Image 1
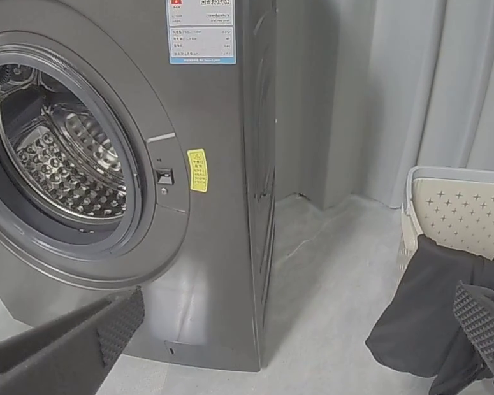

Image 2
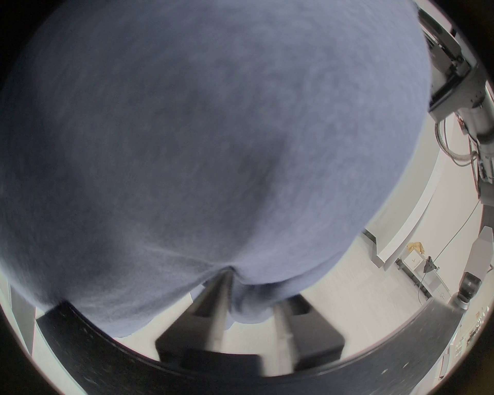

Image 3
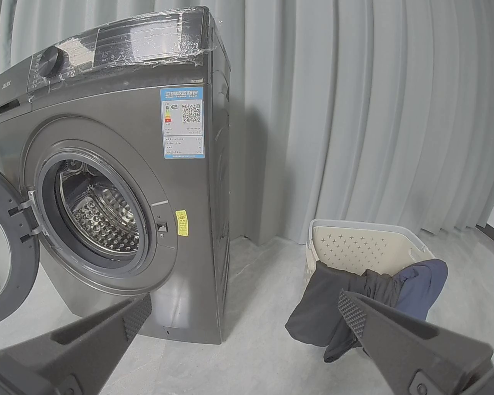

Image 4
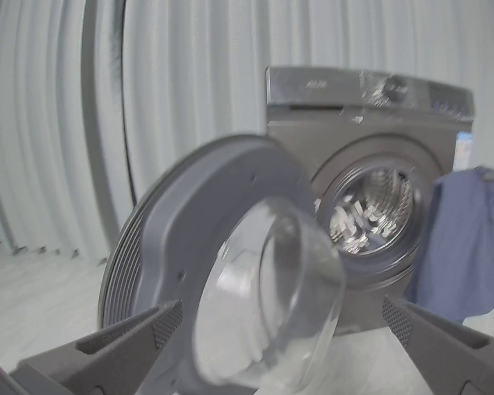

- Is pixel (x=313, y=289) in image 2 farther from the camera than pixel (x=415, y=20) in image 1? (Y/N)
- N
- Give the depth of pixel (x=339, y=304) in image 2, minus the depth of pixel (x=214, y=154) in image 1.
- 158 mm
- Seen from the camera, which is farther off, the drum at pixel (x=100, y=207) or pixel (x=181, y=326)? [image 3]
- The drum at pixel (x=100, y=207)
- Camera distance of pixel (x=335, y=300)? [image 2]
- 540 mm
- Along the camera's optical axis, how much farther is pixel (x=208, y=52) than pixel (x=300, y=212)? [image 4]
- 500 mm
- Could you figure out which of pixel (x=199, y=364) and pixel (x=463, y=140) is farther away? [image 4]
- Pixel (x=463, y=140)
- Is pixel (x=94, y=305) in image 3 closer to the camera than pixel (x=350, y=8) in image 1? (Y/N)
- Y
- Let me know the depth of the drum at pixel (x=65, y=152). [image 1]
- 728 mm
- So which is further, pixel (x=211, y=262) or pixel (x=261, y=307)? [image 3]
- Pixel (x=261, y=307)
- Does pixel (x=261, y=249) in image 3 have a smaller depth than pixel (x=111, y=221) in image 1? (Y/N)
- N
